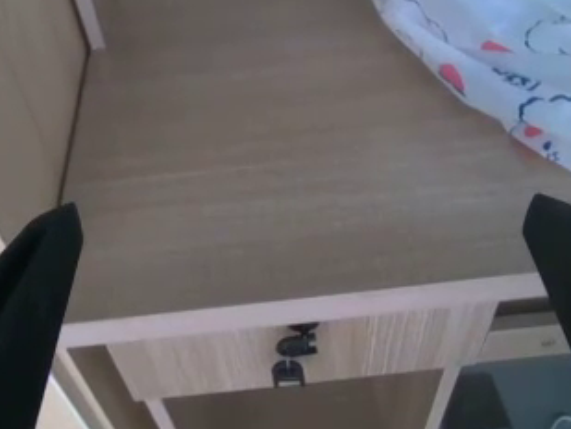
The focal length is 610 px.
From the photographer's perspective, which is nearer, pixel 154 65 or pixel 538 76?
pixel 538 76

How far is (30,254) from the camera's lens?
10.8 cm

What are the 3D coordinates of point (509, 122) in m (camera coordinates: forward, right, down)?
(0.448, 0.159, -0.065)

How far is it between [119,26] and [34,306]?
54.2cm

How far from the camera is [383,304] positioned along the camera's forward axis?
399mm

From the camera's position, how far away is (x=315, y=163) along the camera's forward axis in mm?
467

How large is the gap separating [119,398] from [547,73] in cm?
43.5

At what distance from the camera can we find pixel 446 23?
444mm

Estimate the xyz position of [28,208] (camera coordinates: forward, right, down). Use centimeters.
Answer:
(39.1, -17.0, -0.4)

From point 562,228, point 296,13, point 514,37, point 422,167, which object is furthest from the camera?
point 296,13

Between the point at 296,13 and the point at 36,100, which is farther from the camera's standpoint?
the point at 296,13

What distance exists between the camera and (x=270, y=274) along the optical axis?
1.318ft

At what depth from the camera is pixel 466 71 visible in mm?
448

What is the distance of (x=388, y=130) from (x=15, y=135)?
278 mm

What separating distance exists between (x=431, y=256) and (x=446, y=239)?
0.018 meters

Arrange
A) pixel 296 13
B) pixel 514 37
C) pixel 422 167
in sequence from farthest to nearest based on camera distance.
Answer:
pixel 296 13
pixel 422 167
pixel 514 37

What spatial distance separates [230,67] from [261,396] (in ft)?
1.781

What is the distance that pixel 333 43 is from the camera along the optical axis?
56.5cm

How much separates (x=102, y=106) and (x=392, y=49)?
262 mm

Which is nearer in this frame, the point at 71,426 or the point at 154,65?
the point at 71,426

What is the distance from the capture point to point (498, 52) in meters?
0.425

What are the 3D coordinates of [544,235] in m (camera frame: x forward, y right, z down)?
(0.128, 0.053, 0.005)

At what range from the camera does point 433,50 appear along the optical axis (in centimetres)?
46.3
